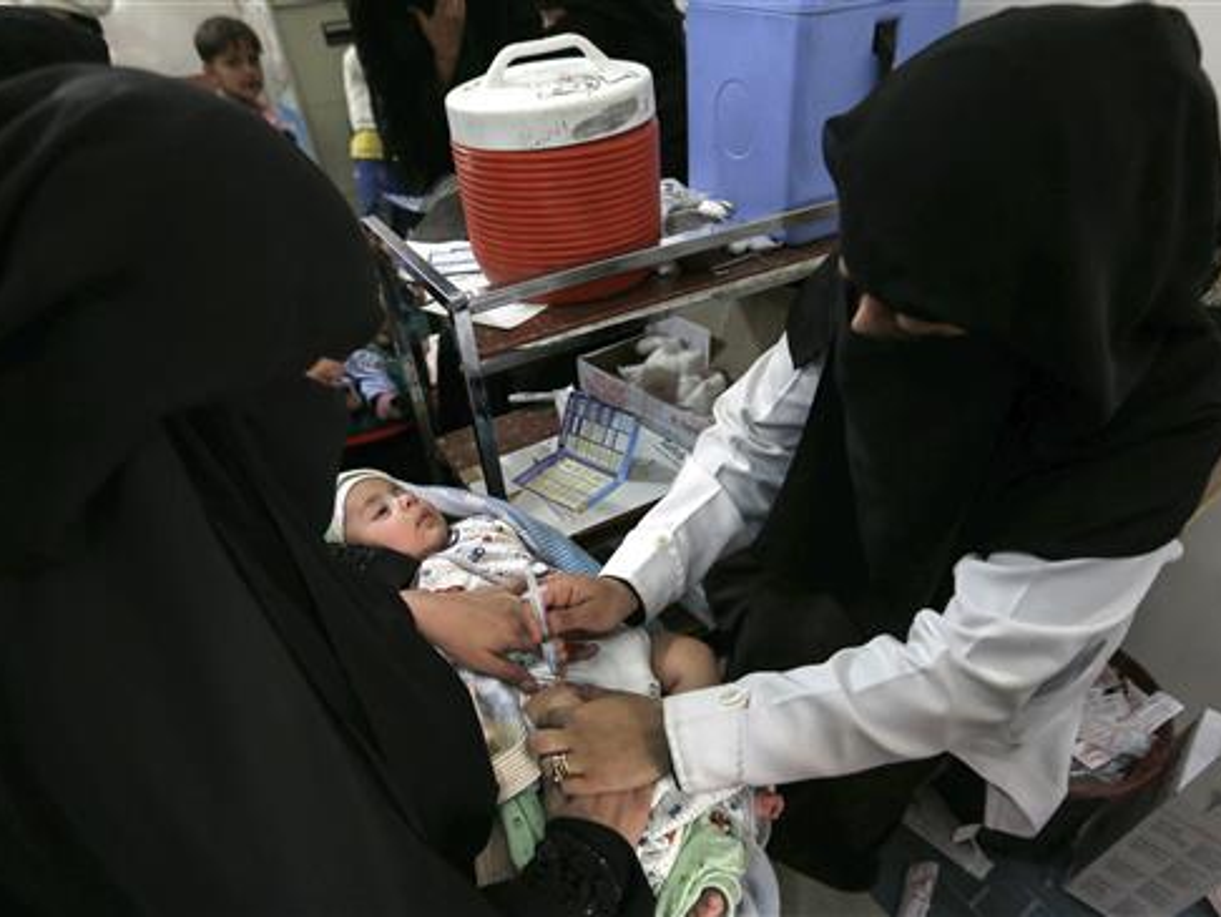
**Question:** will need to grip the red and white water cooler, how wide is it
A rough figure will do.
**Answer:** 251 mm

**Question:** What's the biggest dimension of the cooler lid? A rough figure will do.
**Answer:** 247 mm

